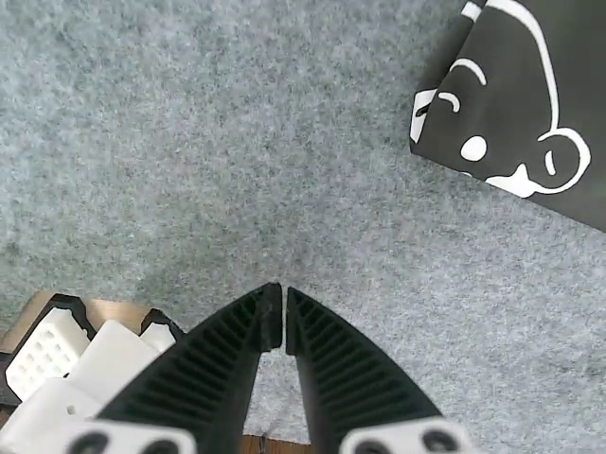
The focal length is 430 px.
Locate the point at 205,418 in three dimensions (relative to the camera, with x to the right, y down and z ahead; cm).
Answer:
(-2.0, 3.7, 8.3)

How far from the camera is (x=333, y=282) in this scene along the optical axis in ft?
0.776

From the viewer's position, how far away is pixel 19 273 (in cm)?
23.6

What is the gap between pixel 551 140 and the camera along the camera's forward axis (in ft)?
0.589

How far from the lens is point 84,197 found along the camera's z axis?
0.217 metres

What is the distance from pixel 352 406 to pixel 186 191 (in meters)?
0.157

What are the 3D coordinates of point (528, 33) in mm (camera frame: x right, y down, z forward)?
(83, -75, 165)

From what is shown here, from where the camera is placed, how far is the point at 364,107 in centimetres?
19.7

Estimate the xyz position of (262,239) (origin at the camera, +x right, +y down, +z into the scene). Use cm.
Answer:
(-2.6, 0.7, 22.6)

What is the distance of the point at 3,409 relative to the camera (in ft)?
0.931

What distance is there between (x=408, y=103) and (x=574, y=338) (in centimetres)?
17.1

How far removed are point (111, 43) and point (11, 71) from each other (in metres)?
0.049

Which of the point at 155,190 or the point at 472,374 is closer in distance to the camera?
the point at 155,190

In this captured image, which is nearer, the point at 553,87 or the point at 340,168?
the point at 553,87

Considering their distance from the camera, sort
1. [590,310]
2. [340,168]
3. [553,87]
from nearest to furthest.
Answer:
[553,87], [340,168], [590,310]

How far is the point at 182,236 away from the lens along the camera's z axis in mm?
226

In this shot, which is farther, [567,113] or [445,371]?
[445,371]

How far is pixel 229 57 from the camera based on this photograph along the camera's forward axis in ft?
0.620

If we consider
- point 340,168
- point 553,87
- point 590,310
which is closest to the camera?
point 553,87

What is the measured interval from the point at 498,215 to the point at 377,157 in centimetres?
7.0

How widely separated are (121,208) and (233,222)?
0.187 feet

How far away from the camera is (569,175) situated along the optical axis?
185 millimetres

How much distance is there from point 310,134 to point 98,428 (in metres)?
0.156
